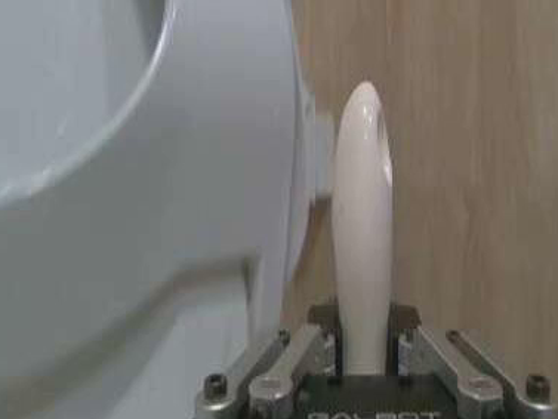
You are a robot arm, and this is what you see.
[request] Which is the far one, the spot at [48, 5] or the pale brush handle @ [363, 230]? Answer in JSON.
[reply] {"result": "spot at [48, 5]"}
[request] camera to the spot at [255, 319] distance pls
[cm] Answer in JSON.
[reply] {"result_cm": 32.9}
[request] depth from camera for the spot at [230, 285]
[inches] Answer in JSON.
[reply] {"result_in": 12.6}
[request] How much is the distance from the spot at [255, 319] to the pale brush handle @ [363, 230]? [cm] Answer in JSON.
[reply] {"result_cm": 17.1}
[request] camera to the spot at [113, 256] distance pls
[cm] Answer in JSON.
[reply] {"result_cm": 26.2}
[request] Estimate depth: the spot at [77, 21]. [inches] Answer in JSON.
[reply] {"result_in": 11.9}
